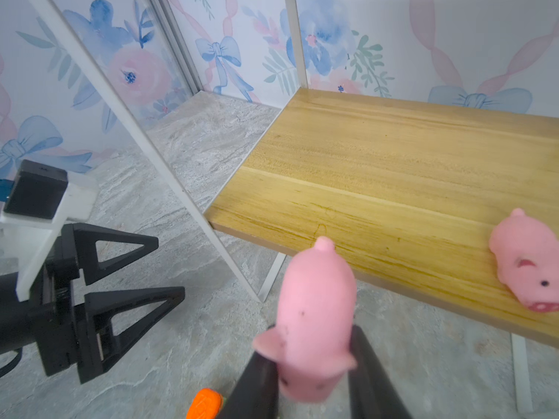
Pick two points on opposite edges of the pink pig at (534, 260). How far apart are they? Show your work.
True span ≈ 3.6 cm
Edge pixels: (512, 291), (554, 235)
Span in the image = sqrt((554 - 512)^2 + (291 - 235)^2) = 70 px
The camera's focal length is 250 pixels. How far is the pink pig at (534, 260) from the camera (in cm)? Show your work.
Depth = focal length * true span / span in the image = 250 * 3.6 / 70 = 12.9 cm
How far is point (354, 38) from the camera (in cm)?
44.0
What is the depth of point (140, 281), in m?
0.353
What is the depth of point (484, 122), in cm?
23.5
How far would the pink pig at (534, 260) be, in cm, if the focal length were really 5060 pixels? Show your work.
Depth = focal length * true span / span in the image = 5060 * 3.6 / 70 = 260.2 cm
